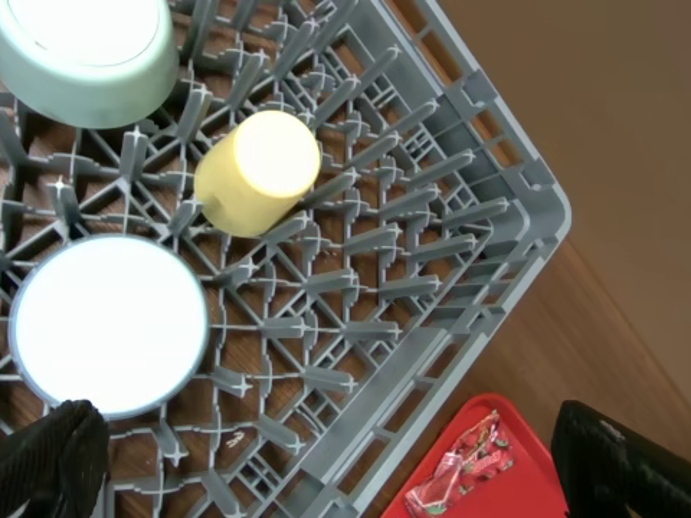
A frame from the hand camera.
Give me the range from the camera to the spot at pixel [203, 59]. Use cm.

about 38.5 cm

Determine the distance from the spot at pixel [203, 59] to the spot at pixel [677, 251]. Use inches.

about 19.6 in

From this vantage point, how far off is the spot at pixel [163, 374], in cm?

about 26.0 cm

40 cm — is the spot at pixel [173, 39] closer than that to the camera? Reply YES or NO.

YES

